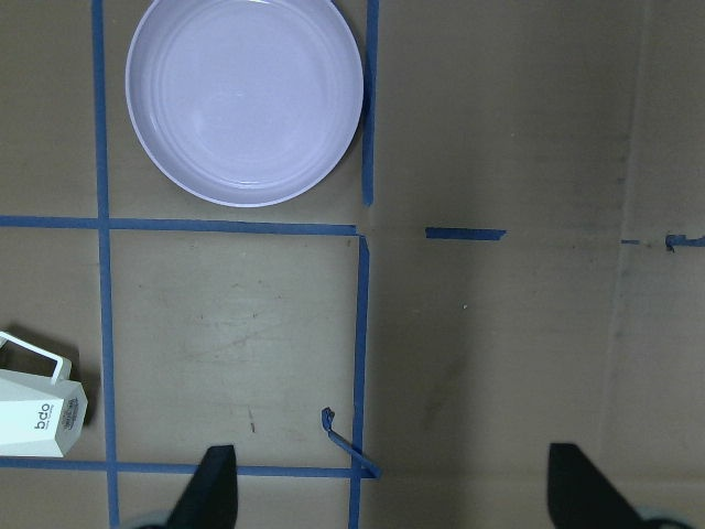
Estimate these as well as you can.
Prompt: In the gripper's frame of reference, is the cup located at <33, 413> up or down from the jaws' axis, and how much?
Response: Down: 95mm

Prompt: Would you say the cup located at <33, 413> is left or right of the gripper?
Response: Left

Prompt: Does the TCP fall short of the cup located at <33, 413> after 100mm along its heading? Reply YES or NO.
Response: YES

